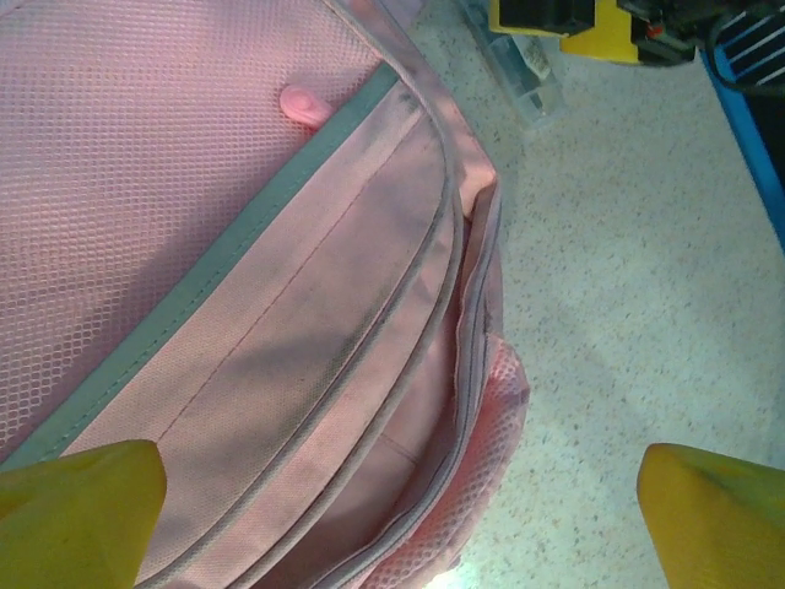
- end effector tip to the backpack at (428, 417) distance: 4 in.
